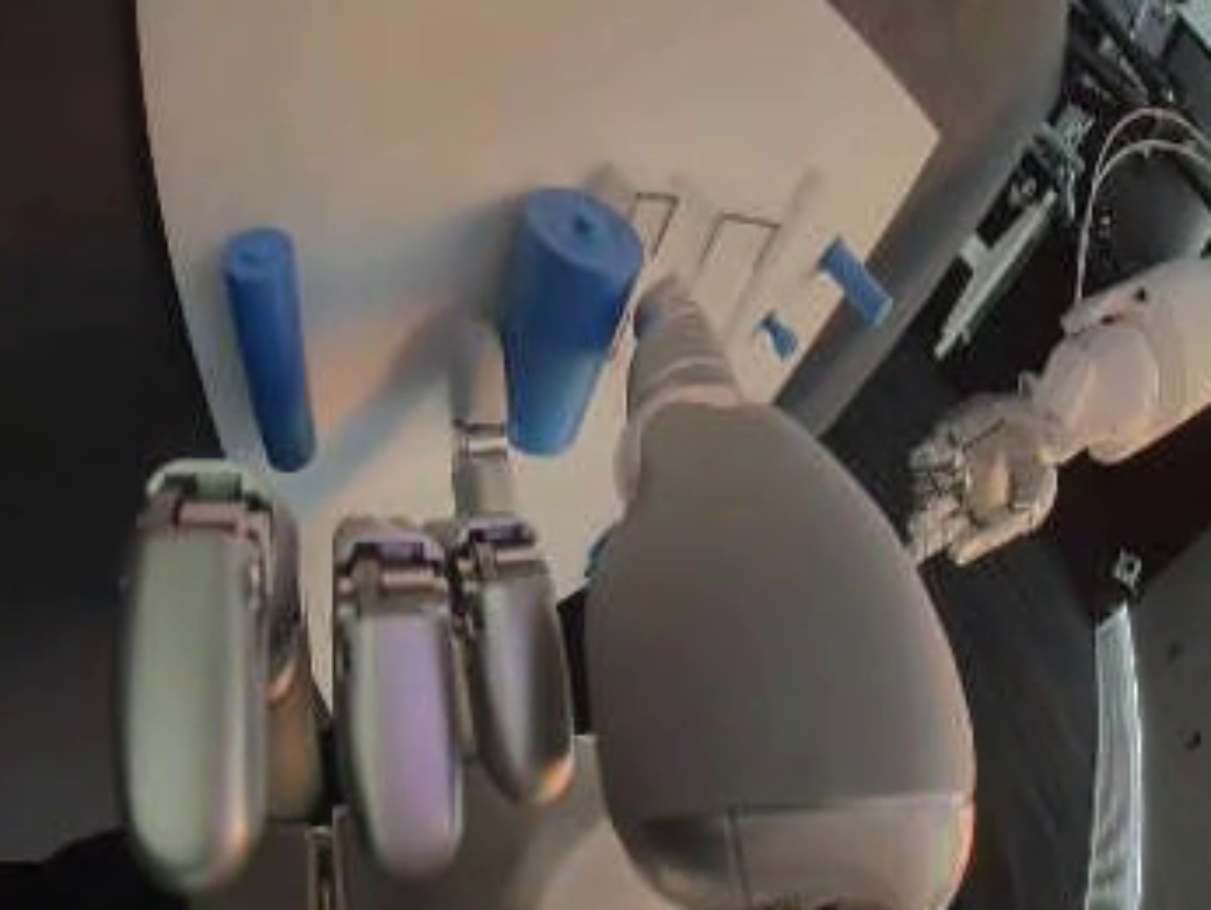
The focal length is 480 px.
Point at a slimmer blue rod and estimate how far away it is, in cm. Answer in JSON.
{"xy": [264, 344], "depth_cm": 8.4}
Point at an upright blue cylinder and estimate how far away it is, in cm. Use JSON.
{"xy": [568, 309], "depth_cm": 11.3}
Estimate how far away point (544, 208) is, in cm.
11.0
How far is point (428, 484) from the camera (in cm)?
17.5
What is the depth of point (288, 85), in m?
0.068
